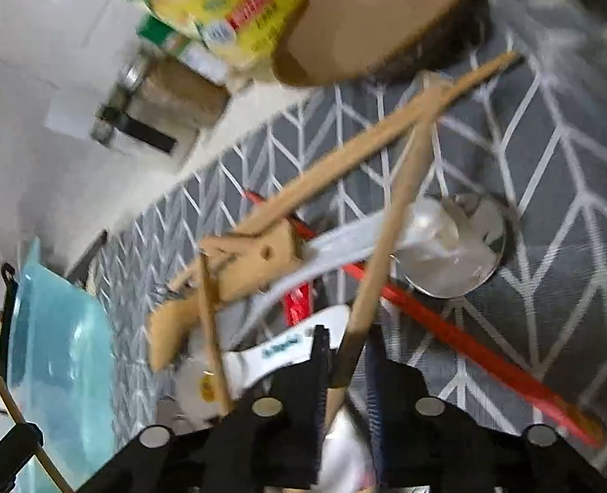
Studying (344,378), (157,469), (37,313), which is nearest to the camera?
(157,469)

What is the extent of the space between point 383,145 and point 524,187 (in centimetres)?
7.2

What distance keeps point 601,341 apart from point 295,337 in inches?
4.83

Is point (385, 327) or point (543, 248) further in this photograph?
point (385, 327)

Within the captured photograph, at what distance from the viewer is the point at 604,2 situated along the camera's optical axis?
0.072 meters

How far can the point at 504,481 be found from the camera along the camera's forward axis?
0.186ft

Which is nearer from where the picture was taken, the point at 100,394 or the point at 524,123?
the point at 524,123

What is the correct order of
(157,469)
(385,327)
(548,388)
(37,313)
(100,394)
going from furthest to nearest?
(100,394), (37,313), (385,327), (548,388), (157,469)

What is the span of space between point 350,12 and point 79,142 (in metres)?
0.430

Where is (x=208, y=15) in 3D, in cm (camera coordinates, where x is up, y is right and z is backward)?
(15.2, -6.7, -20.1)

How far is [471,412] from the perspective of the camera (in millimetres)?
106

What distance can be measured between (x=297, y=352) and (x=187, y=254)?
0.156 metres

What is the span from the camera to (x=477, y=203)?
0.416 ft

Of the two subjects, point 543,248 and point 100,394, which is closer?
point 543,248

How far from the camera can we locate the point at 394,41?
174 millimetres

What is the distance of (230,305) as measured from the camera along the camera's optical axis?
0.673 feet

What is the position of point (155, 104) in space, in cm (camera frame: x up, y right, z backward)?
(12.5, -13.5, -28.9)

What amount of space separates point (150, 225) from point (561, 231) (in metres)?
0.348

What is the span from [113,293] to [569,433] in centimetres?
44.5

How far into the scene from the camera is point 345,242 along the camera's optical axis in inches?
6.21

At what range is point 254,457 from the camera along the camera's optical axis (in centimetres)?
6.4

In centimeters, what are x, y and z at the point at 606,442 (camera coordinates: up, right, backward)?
(-6.2, 9.1, -7.0)

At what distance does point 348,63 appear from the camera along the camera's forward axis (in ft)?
0.624
